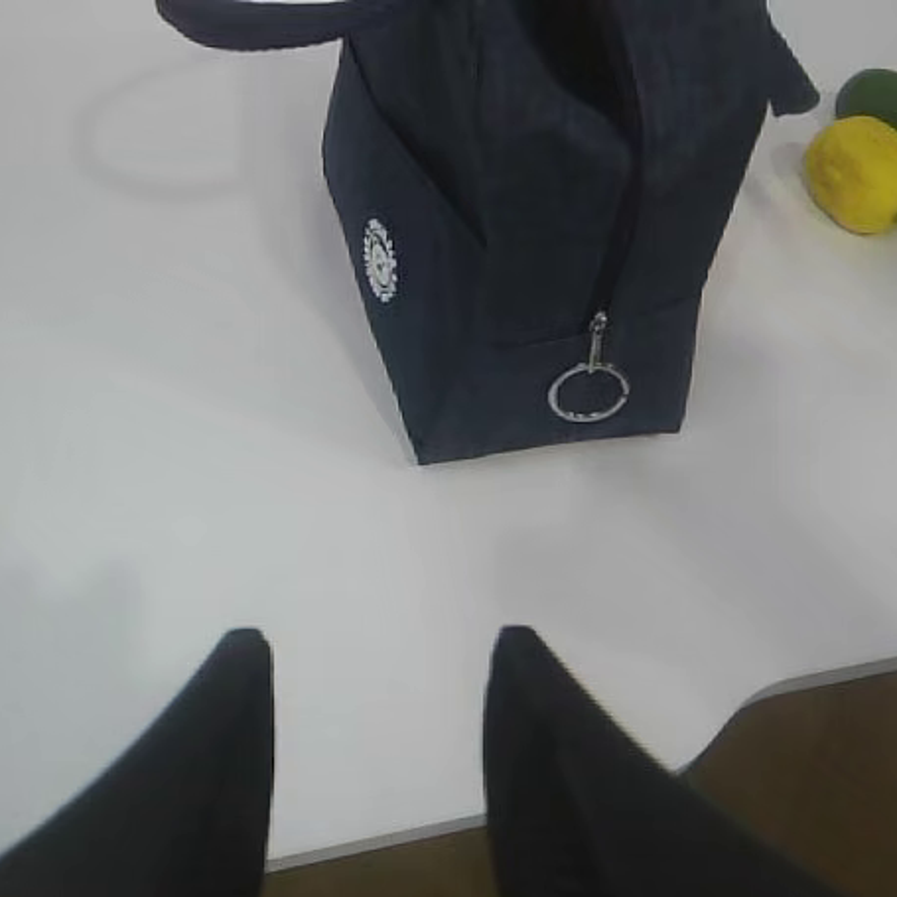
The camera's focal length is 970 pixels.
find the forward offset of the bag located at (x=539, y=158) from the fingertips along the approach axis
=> 0.216 m
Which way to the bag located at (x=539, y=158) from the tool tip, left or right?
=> right
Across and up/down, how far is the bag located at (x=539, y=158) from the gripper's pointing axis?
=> right: 0.052 m, up: 0.046 m
